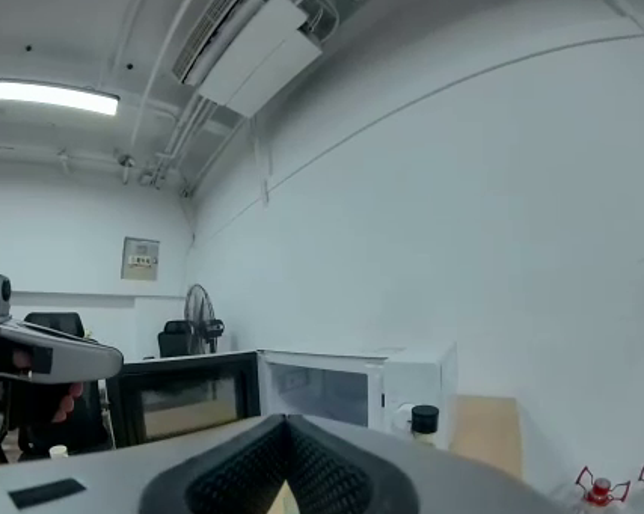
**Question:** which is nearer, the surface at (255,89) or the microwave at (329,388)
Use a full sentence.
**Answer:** Depth-wise, of the surface at (255,89) and the microwave at (329,388), the nearer is the microwave at (329,388).

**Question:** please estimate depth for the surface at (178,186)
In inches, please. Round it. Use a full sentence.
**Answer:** The range from the camera to the surface at (178,186) is 111in.

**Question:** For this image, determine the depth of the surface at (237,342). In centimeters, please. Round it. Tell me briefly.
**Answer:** The surface at (237,342) lies at roughly 175cm from the camera.

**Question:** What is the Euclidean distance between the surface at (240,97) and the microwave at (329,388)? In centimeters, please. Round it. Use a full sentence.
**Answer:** The distance from the surface at (240,97) to the microwave at (329,388) is 207cm.

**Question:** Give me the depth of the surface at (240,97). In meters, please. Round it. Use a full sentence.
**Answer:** Along the camera's viewing axis, the surface at (240,97) is 1.61m out.

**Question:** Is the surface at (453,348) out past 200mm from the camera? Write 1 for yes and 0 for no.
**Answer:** 1

